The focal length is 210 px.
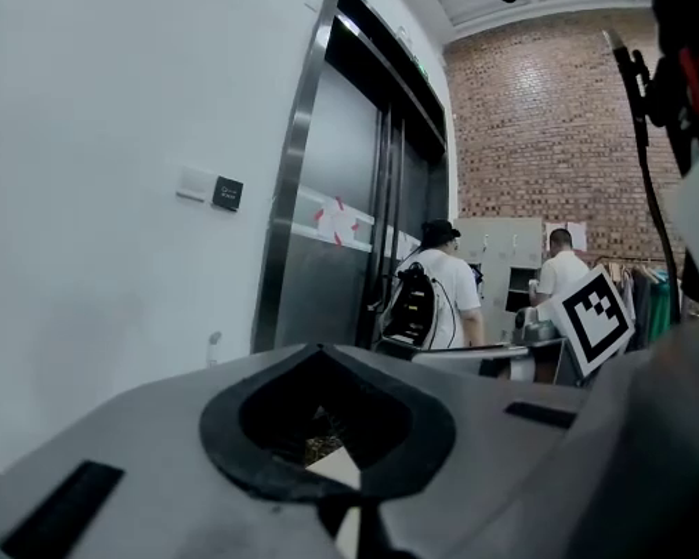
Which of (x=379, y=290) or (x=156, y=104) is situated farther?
(x=379, y=290)

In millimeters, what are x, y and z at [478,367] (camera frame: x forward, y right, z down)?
(150, 100, 70)

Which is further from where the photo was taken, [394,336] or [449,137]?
[449,137]

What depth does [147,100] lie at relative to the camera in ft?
0.873

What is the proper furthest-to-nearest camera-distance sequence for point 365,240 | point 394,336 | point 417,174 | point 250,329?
point 417,174
point 365,240
point 394,336
point 250,329

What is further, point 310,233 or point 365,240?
point 365,240

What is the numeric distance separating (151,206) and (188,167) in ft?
0.492

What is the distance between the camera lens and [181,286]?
18.58 inches

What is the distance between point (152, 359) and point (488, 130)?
11.241 feet

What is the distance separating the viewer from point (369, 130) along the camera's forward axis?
4.063 ft

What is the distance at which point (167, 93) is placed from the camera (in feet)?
0.983

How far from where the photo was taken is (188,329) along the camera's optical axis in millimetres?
503

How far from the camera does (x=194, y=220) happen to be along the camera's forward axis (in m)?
0.466

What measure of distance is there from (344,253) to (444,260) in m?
0.560

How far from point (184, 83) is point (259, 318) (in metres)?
0.781

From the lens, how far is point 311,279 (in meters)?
1.059

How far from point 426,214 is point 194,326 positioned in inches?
84.29

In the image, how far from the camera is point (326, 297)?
1.172m

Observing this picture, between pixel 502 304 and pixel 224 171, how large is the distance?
8.276 ft

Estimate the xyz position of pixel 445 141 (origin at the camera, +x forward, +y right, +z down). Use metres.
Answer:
(1.871, 1.072, -1.419)

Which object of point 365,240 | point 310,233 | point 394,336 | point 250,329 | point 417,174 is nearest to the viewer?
point 250,329

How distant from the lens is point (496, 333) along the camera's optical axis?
2017mm

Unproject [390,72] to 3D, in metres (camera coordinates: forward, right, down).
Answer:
(1.020, 0.338, -1.383)
